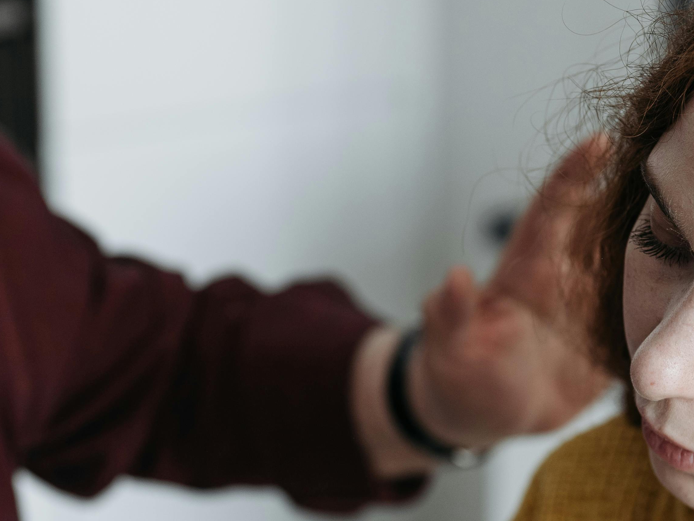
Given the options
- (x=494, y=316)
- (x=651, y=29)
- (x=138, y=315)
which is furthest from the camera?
(x=138, y=315)

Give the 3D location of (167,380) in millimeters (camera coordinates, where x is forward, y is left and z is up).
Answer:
(1289, 143, -95)

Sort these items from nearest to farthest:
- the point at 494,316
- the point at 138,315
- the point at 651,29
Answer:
1. the point at 651,29
2. the point at 494,316
3. the point at 138,315

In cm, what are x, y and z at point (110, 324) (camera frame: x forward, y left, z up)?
(128, 19, -5)

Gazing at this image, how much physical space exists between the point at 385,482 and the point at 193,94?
1294 millimetres

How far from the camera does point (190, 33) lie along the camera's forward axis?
2.43 m

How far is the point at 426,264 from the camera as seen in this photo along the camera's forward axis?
2.71 m

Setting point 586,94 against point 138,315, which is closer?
point 586,94

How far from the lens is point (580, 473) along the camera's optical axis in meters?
0.88

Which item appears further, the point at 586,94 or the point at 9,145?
the point at 9,145

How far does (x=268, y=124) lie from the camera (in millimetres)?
2516

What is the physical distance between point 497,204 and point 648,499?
5.06 feet

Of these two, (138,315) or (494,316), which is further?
(138,315)

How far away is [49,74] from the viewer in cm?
230

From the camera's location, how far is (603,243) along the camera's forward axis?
786 mm

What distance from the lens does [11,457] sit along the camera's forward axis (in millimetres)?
1245

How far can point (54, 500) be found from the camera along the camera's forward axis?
2.38 m

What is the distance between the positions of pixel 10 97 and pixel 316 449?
47.7 inches

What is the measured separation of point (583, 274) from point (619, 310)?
0.11 ft

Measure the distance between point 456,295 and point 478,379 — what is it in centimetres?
6

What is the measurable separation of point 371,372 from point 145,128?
126cm

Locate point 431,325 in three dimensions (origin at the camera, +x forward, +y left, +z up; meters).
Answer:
(1.13, -0.06, -0.04)

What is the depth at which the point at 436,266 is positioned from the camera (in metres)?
2.73
